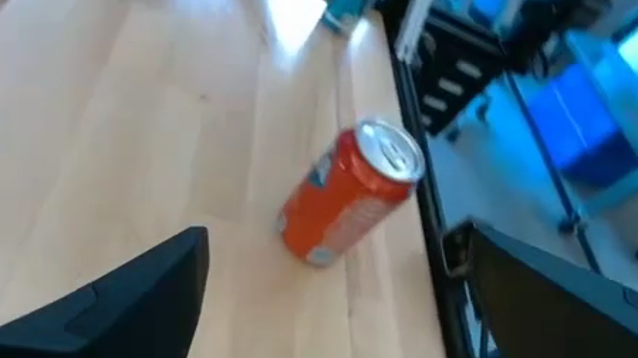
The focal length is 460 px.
**Along the gripper's pointing direction, how far is the fingertip plane from the can located at 358,182?**
about 182 millimetres

**Quick one: lateral offset from the jaws to the can located at 358,182?**
right by 30 millimetres

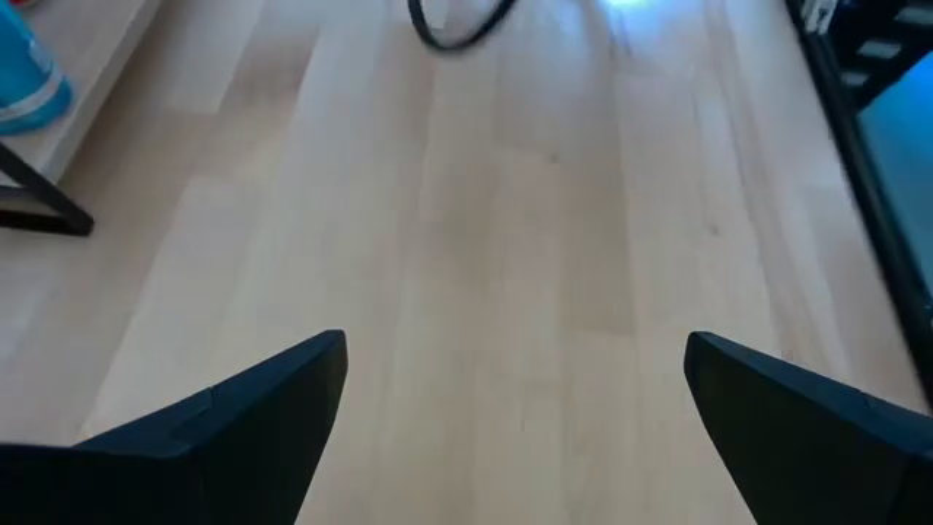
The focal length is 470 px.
**Along the gripper's pointing direction, how far is the fingertip plane from the pale blue can?**
about 144 millimetres

**Quick one: lateral offset from the jaws to the pale blue can?**
left by 220 millimetres

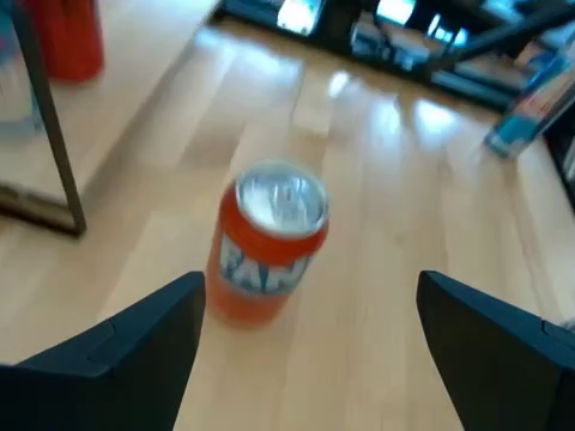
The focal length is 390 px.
**Along the gripper's pointing direction, how far is the fingertip plane from the red can located at 67,18?**
about 229 millimetres

**Quick one: lateral offset from the jaws to the red can located at 67,18?**
left by 166 millimetres

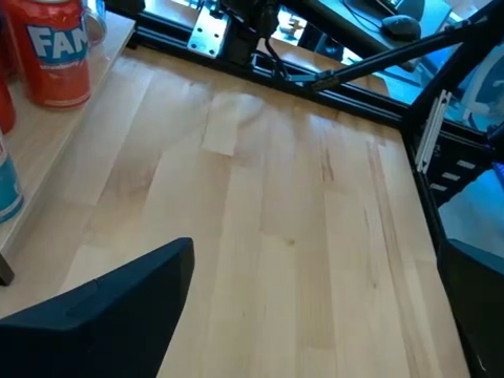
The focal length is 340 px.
**Along the gripper's pointing direction, how far is the fingertip plane from the red can located at 45,21?**
about 223 millimetres

**Quick one: lateral offset from the jaws to the red can located at 45,21?**
left by 215 millimetres

